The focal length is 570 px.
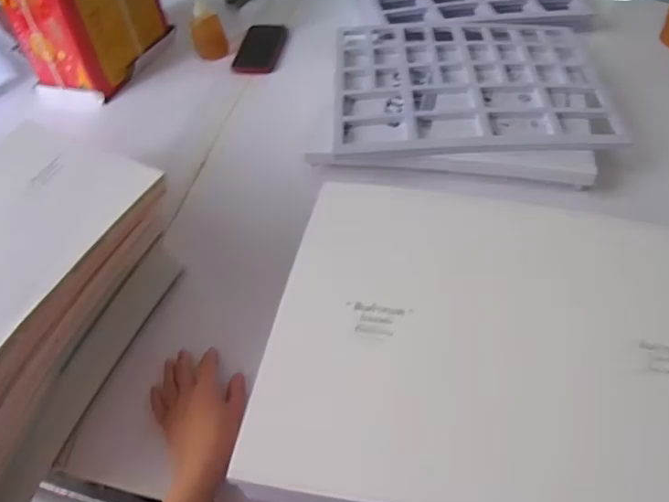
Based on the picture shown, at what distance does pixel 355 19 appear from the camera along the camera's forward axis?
1057mm

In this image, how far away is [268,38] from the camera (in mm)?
1108

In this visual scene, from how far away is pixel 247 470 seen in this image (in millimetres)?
436

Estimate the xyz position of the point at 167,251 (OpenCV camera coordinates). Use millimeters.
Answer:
(-235, -5, 768)

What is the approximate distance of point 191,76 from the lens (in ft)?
3.51

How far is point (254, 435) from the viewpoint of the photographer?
452mm

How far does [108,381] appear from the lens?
0.65 metres

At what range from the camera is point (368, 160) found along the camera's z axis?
2.514 feet

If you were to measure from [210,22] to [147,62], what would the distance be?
194 mm

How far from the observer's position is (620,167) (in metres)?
0.73

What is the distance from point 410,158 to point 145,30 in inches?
26.73

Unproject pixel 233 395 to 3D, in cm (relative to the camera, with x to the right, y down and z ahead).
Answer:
(-11.3, 15.4, 59.8)

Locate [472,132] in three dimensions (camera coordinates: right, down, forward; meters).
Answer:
(0.191, -0.172, 0.778)

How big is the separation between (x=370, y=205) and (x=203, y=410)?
0.28m

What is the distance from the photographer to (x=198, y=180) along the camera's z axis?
2.872ft
